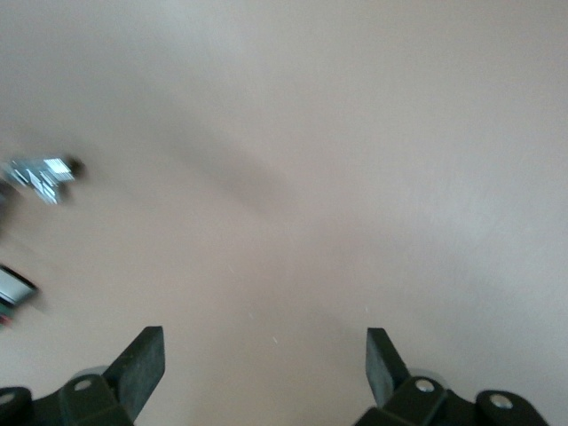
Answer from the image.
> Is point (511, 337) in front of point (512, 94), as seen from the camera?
No.
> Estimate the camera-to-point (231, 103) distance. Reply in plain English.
29.5 centimetres or so.
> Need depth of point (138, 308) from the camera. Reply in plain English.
Looks like 34.8 centimetres.
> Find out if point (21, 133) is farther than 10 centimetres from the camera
Yes.
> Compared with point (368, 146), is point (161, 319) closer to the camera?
No.
